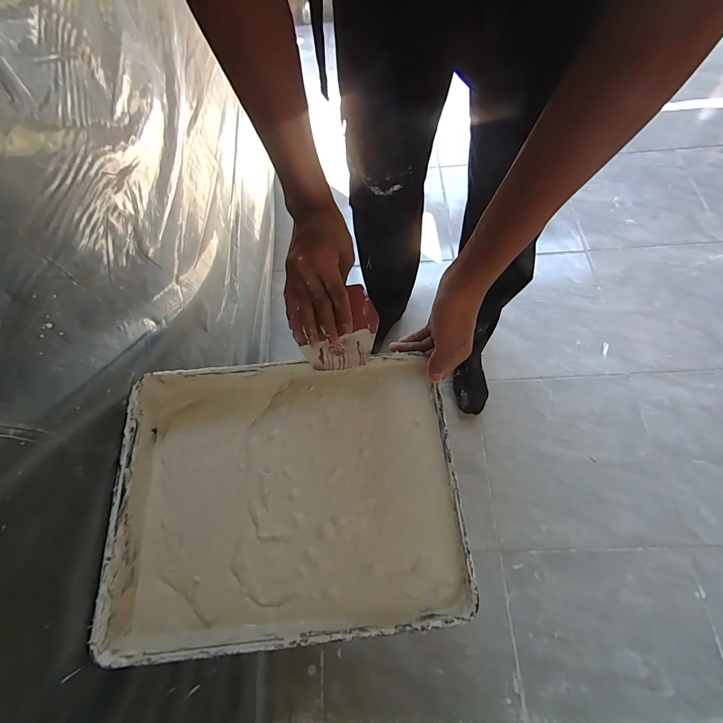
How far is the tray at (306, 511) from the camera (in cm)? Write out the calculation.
Endpoints: (95, 600), (478, 598)
Actual size ≈ 41.5 cm
Apparent size = √((478 − 95)² + (600 − 598)²) = 383 px
Focal length ≈ 350 px
Distance from the camera = focal length × actual size / apparent size = 350 × 41.5 / 383 = 37.9 cm
